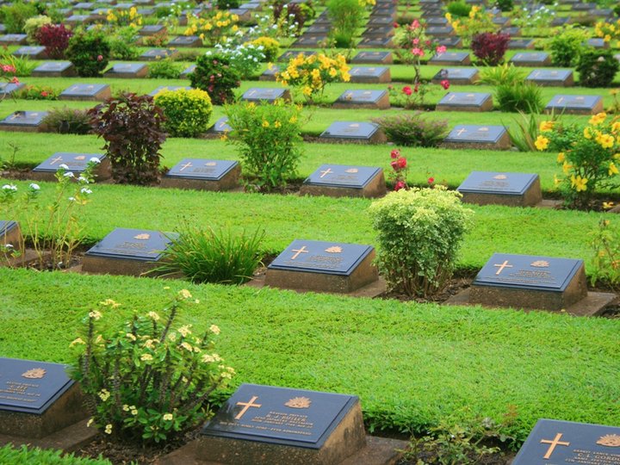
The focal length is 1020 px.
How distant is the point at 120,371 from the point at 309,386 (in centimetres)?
117

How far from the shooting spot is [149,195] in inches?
425

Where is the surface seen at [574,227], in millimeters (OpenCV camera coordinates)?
(2383, -43, 9141)

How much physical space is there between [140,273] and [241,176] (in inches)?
130

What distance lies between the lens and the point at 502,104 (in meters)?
15.2

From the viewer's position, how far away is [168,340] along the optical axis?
530 centimetres

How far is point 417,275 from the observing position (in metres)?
7.66

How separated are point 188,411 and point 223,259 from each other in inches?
111

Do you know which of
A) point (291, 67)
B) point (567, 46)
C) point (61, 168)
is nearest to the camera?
point (61, 168)

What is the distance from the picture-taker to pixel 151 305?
24.3ft

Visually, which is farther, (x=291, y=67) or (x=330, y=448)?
(x=291, y=67)

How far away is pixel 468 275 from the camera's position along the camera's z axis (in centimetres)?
822

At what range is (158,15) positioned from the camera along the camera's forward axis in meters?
27.7

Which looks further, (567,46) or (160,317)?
(567,46)

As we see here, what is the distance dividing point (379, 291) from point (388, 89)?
28.2 feet

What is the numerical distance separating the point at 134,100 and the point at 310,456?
23.3 feet

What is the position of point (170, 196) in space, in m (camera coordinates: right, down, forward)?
(-1.46, -0.37, 10.65)

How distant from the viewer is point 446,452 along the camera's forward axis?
510 cm

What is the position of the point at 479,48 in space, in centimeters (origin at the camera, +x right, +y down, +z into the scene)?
(326, -354, 1955)

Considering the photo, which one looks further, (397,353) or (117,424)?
(397,353)

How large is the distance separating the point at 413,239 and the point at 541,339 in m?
1.34

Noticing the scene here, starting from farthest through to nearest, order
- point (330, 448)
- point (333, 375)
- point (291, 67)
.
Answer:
1. point (291, 67)
2. point (333, 375)
3. point (330, 448)

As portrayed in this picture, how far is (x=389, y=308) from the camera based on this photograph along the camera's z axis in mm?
7320
